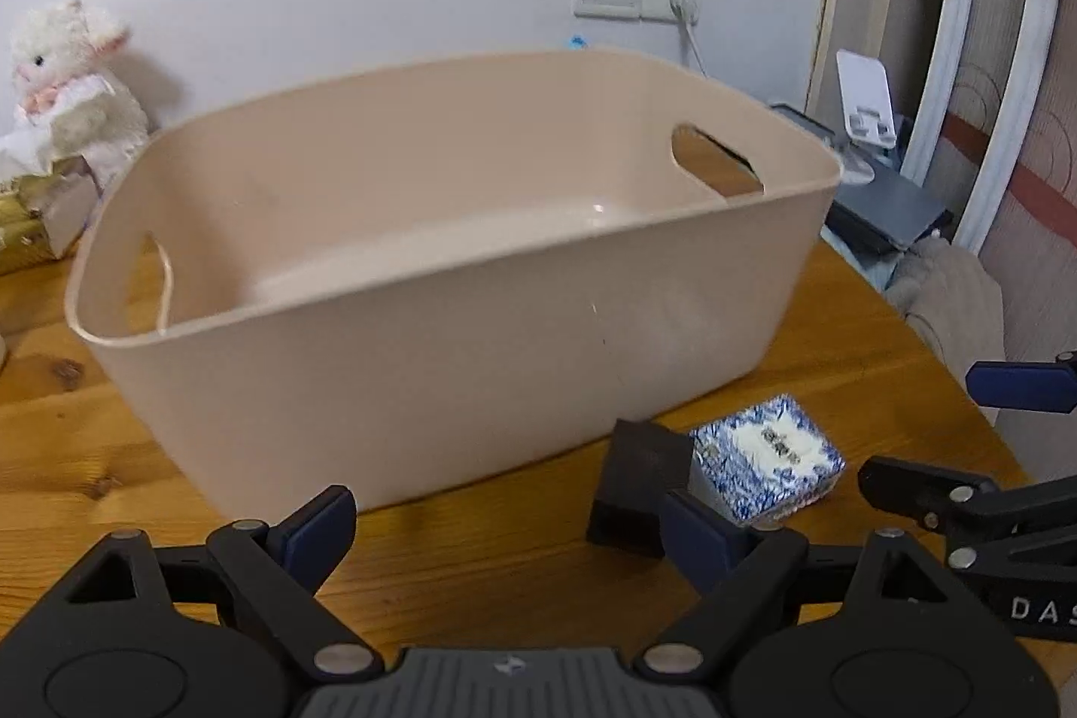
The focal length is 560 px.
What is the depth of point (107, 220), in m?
0.17
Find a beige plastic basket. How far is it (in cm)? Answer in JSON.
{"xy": [449, 337], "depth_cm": 14.9}
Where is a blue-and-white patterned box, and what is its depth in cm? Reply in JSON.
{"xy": [773, 457], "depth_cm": 20.8}
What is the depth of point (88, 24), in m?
0.36
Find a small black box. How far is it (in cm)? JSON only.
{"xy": [641, 473], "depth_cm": 19.5}
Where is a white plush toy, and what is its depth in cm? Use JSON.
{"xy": [73, 89], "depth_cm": 36.8}
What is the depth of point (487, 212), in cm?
35.5
